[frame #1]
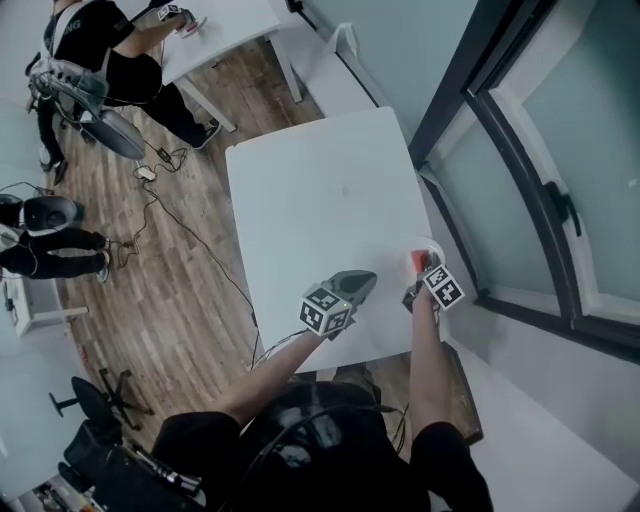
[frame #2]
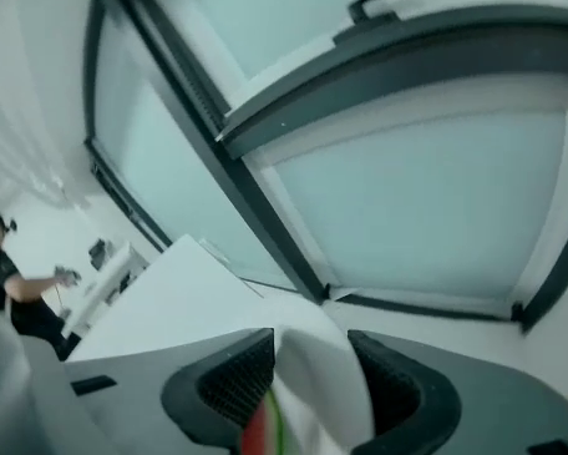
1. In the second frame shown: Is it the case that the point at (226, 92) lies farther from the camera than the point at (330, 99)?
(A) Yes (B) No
(A)
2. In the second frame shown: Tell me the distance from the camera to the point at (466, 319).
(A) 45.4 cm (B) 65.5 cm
(A)
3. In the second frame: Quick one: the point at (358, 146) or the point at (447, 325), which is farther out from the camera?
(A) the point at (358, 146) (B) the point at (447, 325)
(B)
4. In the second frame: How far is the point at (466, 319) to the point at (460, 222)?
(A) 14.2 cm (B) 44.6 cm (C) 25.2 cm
(B)
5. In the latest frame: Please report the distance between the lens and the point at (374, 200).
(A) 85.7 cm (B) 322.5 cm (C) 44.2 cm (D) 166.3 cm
(C)
